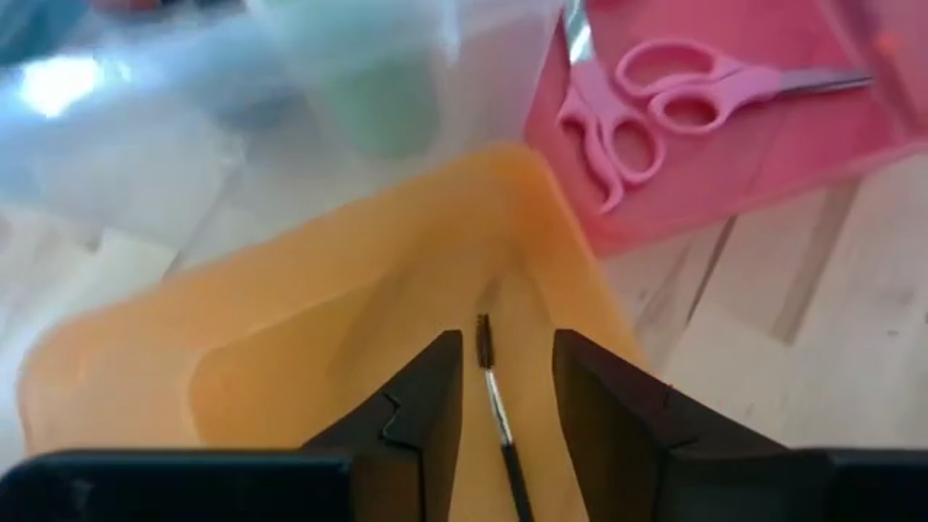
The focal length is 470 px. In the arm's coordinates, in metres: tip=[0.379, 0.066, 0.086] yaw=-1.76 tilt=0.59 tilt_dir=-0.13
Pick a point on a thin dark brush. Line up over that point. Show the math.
Thin dark brush: pixel (495, 403)
Where the gripper would land: (501, 364)
Offset right in the image: about -0.003 m
Offset up in the image: about -0.017 m
Image right, in the arm's axes = (cos(yaw), sin(yaw)) = (cos(-1.76), sin(-1.76)) = (-0.188, -0.982)
Image up, in the arm's axes = (-sin(yaw), cos(yaw)) = (0.982, -0.188)
Move = offset right * image right + offset up * image up = -0.003 * (-0.188, -0.982) + (-0.017) * (0.982, -0.188) = (-0.016, 0.006) m
Goal = tip + move = (0.379, 0.066) + (-0.016, 0.006) = (0.363, 0.072) m
Length of the move = sqrt((-0.016)^2 + 0.006^2) = 0.017 m
Lined up to begin with (within 0.02 m)? 0.017 < 0.02, so yes
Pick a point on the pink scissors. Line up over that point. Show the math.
Pink scissors: pixel (693, 99)
Where the gripper would land: (501, 364)
Offset right in the image: about 0.095 m
Offset up in the image: about 0.122 m
Image right, in the arm's axes = (cos(yaw), sin(yaw)) = (cos(-1.76), sin(-1.76)) = (-0.188, -0.982)
Image up, in the arm's axes = (-sin(yaw), cos(yaw)) = (0.982, -0.188)
Move = offset right * image right + offset up * image up = 0.095 * (-0.188, -0.982) + 0.122 * (0.982, -0.188) = (0.102, -0.116) m
Goal = tip + move = (0.379, 0.066) + (0.102, -0.116) = (0.481, -0.050) m
Length of the move = sqrt(0.102^2 + (-0.116)^2) = 0.154 m
Lined up to begin with (within 0.02 m)? 0.154 >= 0.02, so no
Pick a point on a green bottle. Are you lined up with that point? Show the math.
Green bottle: pixel (369, 87)
Where the gripper would land: (501, 364)
Offset right in the image: about -0.066 m
Offset up in the image: about 0.140 m
Image right, in the arm's axes = (cos(yaw), sin(yaw)) = (cos(-1.76), sin(-1.76)) = (-0.188, -0.982)
Image up, in the arm's axes = (-sin(yaw), cos(yaw)) = (0.982, -0.188)
Move = offset right * image right + offset up * image up = -0.066 * (-0.188, -0.982) + 0.140 * (0.982, -0.188) = (0.150, 0.038) m
Goal = tip + move = (0.379, 0.066) + (0.150, 0.038) = (0.529, 0.104) m
Length of the move = sqrt(0.150^2 + 0.038^2) = 0.155 m
Lined up (within 0.02 m)? 0.155 >= 0.02, so no
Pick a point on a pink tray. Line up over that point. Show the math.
Pink tray: pixel (812, 131)
Where the gripper would land: (501, 364)
Offset right in the image: about 0.152 m
Offset up in the image: about 0.108 m
Image right, in the arm's axes = (cos(yaw), sin(yaw)) = (cos(-1.76), sin(-1.76)) = (-0.188, -0.982)
Image up, in the arm's axes = (-sin(yaw), cos(yaw)) = (0.982, -0.188)
Move = offset right * image right + offset up * image up = 0.152 * (-0.188, -0.982) + 0.108 * (0.982, -0.188) = (0.077, -0.170) m
Goal = tip + move = (0.379, 0.066) + (0.077, -0.170) = (0.456, -0.104) m
Length of the move = sqrt(0.077^2 + (-0.170)^2) = 0.187 m
Lined up to begin with (within 0.02 m)? 0.187 >= 0.02, so no
